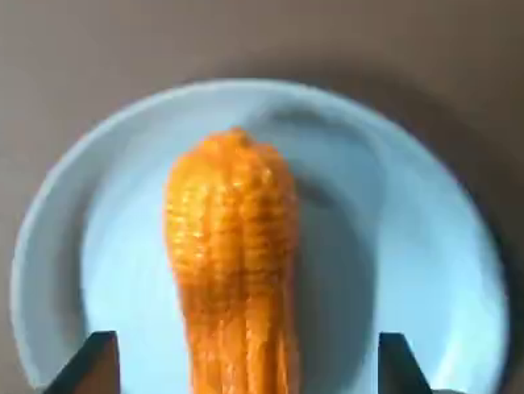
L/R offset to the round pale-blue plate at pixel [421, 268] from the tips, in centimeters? That's 6.2 cm to the right.
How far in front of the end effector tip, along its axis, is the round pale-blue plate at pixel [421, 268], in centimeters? Around 3.8 cm to go.
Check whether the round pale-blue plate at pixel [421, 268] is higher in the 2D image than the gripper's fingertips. Yes.
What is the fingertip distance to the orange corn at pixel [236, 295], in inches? Something like 0.6 in.
